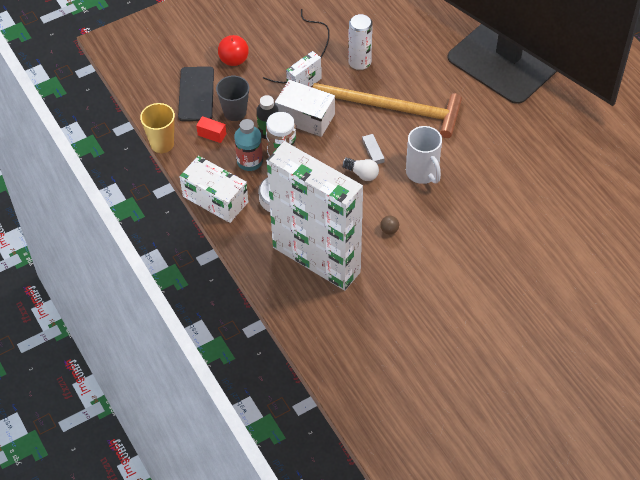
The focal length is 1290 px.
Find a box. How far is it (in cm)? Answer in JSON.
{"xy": [305, 70], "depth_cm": 288.2}
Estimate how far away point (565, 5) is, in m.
2.697
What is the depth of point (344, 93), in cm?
289.9
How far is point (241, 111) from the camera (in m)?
2.861
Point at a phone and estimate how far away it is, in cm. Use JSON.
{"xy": [196, 93], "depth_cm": 292.4}
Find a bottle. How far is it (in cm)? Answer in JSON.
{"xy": [248, 146], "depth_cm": 273.7}
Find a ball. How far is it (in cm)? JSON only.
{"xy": [389, 225], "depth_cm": 267.9}
